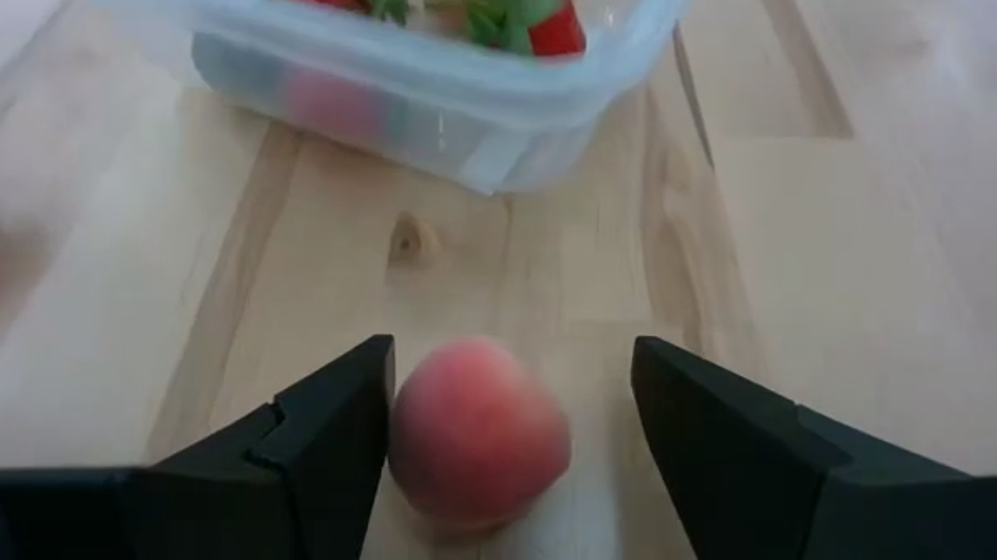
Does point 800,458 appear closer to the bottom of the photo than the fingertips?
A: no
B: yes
B: yes
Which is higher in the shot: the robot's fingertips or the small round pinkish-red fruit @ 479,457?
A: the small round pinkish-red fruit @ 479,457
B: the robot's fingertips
B: the robot's fingertips
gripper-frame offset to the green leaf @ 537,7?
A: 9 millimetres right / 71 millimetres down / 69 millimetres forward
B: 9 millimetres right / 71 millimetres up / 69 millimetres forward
B: 9 millimetres right / 71 millimetres up / 69 millimetres forward
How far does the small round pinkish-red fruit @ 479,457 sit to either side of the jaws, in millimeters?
8 millimetres left
